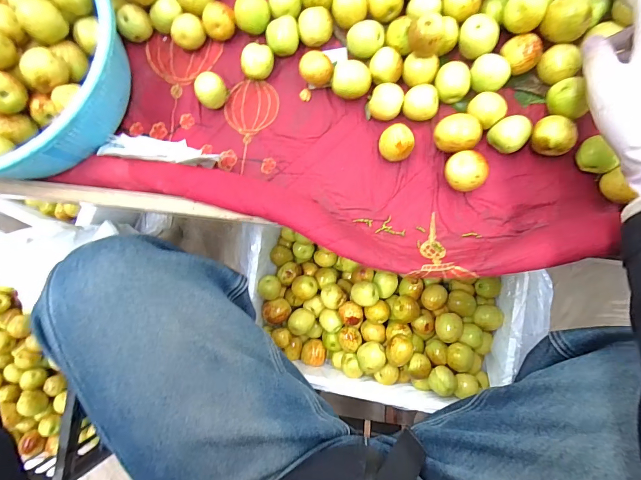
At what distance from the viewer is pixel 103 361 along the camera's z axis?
28.5cm

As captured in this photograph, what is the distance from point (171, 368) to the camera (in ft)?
0.991

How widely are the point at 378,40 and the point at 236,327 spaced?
342 mm

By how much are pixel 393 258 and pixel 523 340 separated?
25.0cm

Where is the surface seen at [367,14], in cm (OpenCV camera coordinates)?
(5.1, -24.5, 36.8)

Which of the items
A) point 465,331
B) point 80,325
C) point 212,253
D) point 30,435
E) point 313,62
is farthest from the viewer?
point 212,253

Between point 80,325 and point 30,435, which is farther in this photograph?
point 30,435

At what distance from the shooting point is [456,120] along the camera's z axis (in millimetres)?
341

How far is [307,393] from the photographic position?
0.420 metres

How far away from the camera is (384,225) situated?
366 millimetres

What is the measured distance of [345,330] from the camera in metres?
0.495

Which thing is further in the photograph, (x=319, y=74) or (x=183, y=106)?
(x=183, y=106)

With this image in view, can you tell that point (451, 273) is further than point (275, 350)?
No

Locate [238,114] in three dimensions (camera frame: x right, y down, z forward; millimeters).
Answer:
(-95, -146, 393)

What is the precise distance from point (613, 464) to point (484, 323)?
8.57 inches

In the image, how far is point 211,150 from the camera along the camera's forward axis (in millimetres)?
391

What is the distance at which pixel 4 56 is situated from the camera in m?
0.316

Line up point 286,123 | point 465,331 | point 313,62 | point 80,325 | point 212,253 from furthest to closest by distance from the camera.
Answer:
point 212,253 > point 465,331 > point 286,123 > point 313,62 > point 80,325

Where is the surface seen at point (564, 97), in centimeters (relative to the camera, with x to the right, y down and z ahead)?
(23.1, -13.5, 32.1)

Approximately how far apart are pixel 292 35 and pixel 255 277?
0.316 metres

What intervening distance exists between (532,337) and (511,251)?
0.183 meters

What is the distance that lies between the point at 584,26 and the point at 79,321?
0.520m

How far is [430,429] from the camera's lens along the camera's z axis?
0.404 meters
